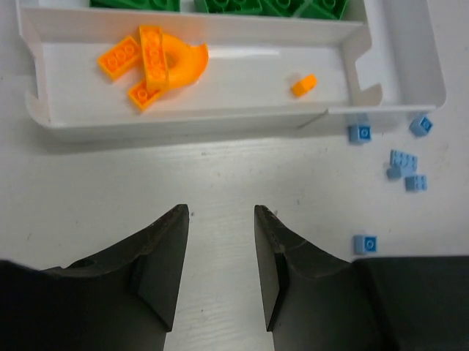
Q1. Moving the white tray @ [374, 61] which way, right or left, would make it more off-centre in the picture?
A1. right

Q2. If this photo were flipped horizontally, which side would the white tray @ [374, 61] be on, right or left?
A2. left

